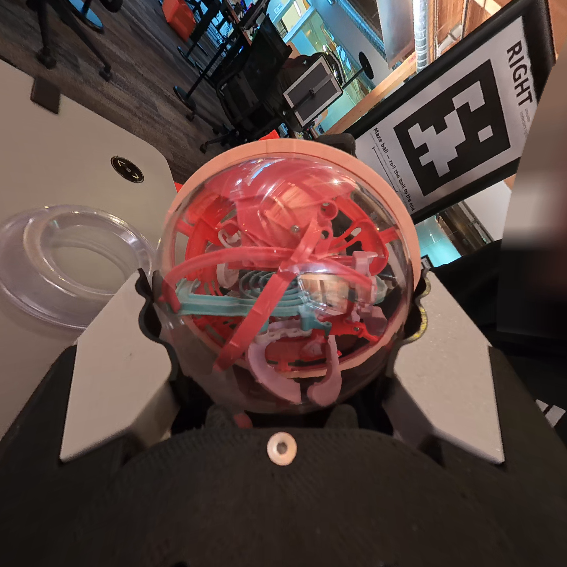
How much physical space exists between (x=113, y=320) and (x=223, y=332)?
1.65 inches

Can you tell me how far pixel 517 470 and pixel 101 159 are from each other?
0.361 metres

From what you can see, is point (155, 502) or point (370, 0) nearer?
point (155, 502)

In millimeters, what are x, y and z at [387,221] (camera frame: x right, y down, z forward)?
(48, -29, 109)

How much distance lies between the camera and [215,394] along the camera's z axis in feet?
0.385

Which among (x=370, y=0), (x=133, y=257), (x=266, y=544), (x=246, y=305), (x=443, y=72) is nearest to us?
(x=266, y=544)

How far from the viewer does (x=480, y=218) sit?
4073 millimetres

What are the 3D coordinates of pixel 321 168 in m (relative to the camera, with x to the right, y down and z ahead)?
(0.017, -0.052, 0.108)

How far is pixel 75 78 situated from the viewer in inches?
50.73

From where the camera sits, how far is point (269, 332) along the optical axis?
0.103m

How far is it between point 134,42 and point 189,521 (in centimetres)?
322.0

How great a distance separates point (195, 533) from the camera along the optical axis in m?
0.039

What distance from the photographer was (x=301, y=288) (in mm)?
101

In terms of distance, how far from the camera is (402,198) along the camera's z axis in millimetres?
502

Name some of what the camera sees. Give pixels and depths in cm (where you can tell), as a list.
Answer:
- black-and-white marker [454, 122]: 42.3 cm
- clear plastic ring stand [70, 264]
- white table [61, 153]: 22.1 cm
- maze ball [288, 276]: 9.6 cm

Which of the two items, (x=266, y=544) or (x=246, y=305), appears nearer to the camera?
(x=266, y=544)

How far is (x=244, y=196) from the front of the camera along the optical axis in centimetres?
10.7

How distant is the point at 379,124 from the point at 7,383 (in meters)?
0.570
